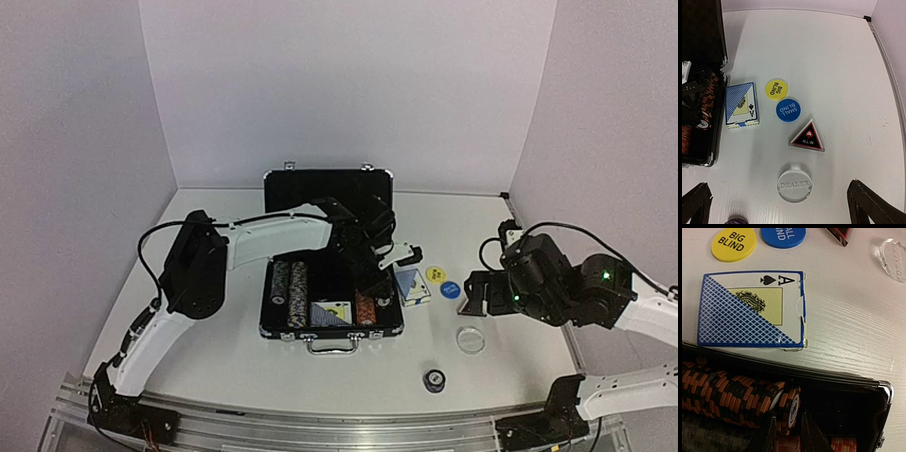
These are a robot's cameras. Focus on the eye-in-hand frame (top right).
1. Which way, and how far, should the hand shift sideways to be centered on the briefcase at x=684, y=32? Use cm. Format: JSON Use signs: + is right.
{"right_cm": -21.4}
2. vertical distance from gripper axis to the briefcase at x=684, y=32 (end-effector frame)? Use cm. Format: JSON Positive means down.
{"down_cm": -12.2}
